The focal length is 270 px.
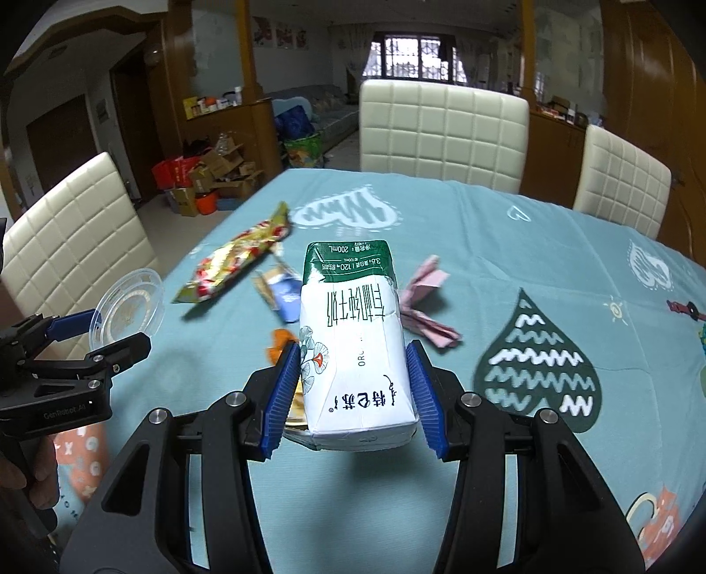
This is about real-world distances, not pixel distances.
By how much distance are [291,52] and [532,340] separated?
4747mm

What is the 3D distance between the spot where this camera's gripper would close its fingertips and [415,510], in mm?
121

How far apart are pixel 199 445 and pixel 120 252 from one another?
0.666m

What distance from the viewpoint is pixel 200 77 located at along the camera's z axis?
171.7 centimetres

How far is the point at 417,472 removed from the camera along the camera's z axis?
0.151 metres

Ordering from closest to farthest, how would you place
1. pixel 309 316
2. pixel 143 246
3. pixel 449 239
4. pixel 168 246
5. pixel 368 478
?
pixel 309 316 < pixel 368 478 < pixel 449 239 < pixel 143 246 < pixel 168 246

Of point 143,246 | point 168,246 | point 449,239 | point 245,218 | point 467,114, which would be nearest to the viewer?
point 449,239

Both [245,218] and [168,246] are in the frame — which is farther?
[168,246]

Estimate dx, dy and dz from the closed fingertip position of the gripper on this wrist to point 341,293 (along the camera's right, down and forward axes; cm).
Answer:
(-0.6, -3.2, 0.1)

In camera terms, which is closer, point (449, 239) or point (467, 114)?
point (449, 239)

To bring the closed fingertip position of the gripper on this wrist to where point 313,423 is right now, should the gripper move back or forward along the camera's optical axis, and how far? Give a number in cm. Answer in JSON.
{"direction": "back", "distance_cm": 3.9}

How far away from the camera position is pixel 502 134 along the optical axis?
0.471 metres

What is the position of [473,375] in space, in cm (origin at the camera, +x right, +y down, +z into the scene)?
(10.1, 7.7, 20.3)

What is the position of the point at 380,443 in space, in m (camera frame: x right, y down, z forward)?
(0.012, 0.068, 0.102)

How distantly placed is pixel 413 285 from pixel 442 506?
0.181m

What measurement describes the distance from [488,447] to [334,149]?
363.0 cm

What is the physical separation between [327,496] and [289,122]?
284.5 centimetres

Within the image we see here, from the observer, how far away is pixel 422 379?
9.1cm

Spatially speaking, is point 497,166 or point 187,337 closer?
point 187,337

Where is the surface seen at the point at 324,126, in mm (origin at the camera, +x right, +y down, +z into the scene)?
(-329, -1875, 2864)

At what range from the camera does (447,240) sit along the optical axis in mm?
341

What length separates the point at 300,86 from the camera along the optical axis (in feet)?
11.683

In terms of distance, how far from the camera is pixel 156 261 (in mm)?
578

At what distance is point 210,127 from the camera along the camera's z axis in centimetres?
187.6

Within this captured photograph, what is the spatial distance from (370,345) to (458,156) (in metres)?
0.585

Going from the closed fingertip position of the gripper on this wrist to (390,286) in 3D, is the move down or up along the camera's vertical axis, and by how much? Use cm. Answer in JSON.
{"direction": "up", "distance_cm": 3.5}

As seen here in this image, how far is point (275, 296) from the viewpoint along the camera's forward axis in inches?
10.76
